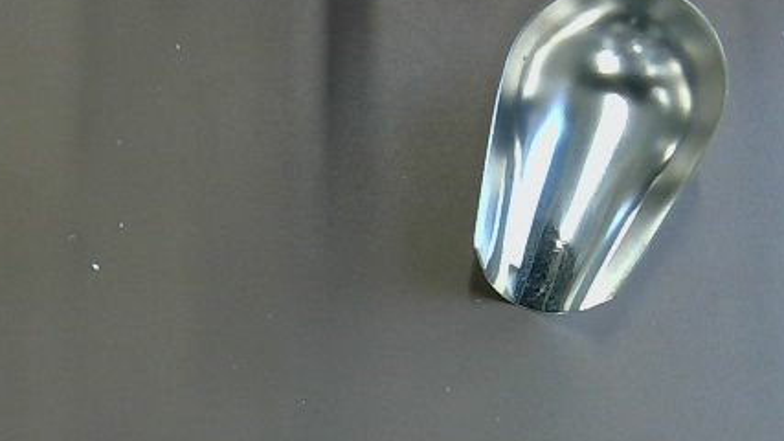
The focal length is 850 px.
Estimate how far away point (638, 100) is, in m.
0.39
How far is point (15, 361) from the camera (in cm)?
39.9
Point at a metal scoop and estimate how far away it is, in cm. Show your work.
Location: (616, 74)
Edge pixels: (510, 53), (704, 150)
Size in pixels = √((704 - 510)² + (150 - 53)²) = 217 px
Physical size ≈ 9.6 cm
Distance from the camera = focal length · physical size / size in pixels = 850 · 9.6 / 217 = 37.6 cm
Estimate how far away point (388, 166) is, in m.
0.41
